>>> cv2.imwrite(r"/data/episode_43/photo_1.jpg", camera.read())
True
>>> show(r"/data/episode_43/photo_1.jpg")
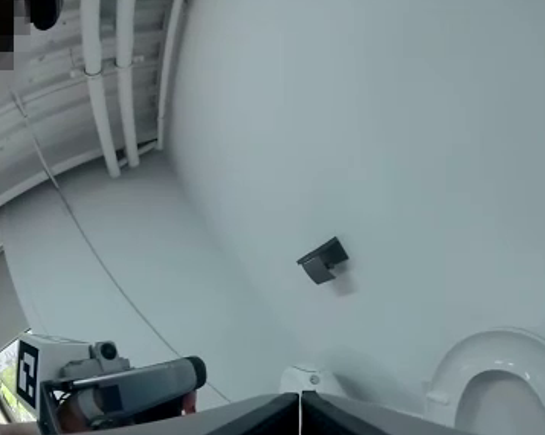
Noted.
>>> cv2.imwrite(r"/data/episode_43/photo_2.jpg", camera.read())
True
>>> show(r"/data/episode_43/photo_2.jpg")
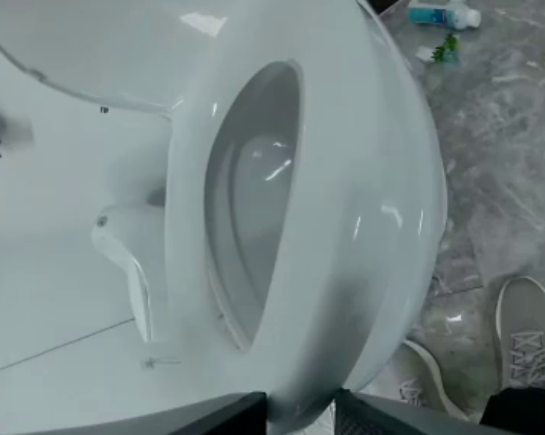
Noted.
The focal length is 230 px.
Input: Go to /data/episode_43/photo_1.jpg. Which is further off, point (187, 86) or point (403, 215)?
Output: point (187, 86)
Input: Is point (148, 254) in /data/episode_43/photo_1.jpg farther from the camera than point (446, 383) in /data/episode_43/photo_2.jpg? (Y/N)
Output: Y
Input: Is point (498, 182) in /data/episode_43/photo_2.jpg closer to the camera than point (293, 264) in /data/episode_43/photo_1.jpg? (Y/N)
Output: Y
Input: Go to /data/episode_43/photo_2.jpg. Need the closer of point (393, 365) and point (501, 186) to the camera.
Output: point (501, 186)
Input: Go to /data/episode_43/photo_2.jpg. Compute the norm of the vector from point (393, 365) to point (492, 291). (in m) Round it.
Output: about 0.3 m
